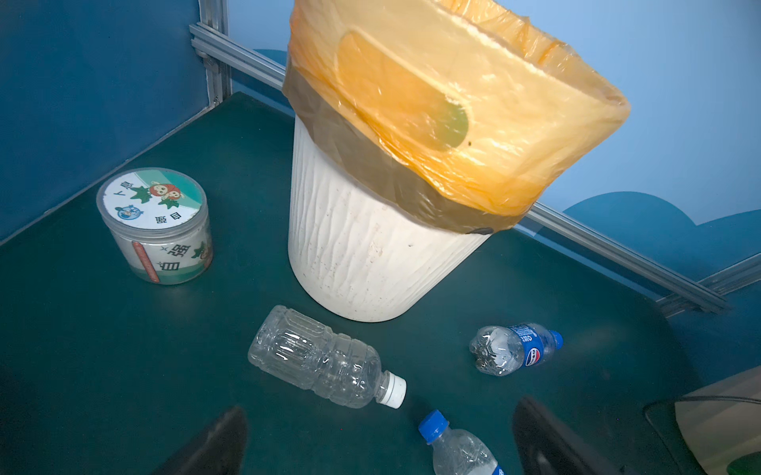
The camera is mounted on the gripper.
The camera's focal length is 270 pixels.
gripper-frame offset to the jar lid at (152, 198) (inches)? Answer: In the end effector's own frame, reaching the jar lid at (152, 198) takes a move of 8.1 inches to the left, 0.8 inches up and 7.1 inches forward.
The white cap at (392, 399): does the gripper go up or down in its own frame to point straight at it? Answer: For pointing at the white cap at (392, 399), the required vertical shift in the gripper's own frame is down.
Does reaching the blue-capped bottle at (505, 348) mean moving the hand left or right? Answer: The lateral correction needed for the blue-capped bottle at (505, 348) is to the right.
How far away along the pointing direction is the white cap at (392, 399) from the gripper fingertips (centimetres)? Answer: Along the gripper's pointing direction, the white cap at (392, 399) lies ahead of the fingertips by 11.9 centimetres.
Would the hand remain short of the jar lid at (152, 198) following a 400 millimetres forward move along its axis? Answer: Nope.
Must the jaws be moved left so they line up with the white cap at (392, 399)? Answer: Nope.
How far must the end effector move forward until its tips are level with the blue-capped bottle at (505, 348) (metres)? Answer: Looking down the gripper's axis, the fingertips are behind the blue-capped bottle at (505, 348) by 0.194 metres.
